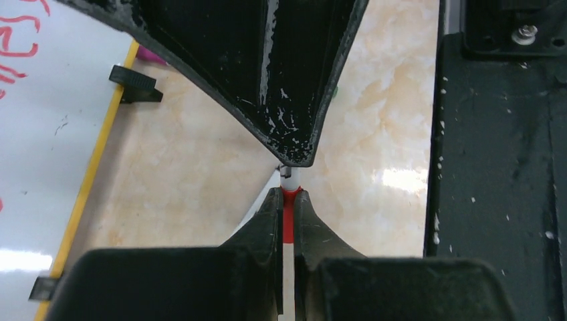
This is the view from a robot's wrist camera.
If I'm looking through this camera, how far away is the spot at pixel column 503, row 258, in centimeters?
Its depth is about 16.2 centimeters.
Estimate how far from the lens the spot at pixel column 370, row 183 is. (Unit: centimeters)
Depth: 19.1 centimeters.
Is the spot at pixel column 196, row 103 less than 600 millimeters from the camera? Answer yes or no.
yes
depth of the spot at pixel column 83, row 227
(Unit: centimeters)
That's 21.7 centimeters.
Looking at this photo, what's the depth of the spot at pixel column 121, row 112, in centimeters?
Approximately 24.7 centimeters.
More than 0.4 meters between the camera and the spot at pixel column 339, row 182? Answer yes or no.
no
